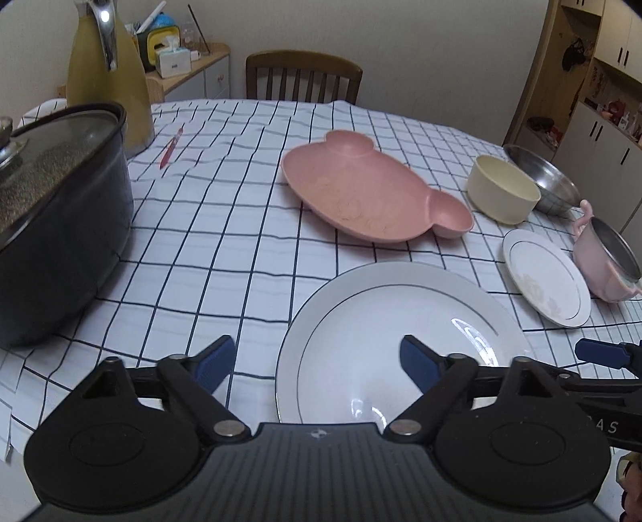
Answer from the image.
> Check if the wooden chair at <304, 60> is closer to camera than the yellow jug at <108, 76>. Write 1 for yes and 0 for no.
0
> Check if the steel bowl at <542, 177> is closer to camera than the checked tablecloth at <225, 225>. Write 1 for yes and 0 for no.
0
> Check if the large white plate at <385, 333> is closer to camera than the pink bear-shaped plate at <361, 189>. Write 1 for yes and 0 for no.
1
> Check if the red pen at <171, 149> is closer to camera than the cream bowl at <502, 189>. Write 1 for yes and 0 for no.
0
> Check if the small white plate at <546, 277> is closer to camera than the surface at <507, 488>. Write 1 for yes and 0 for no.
0
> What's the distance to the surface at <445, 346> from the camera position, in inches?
Around 8.8in.
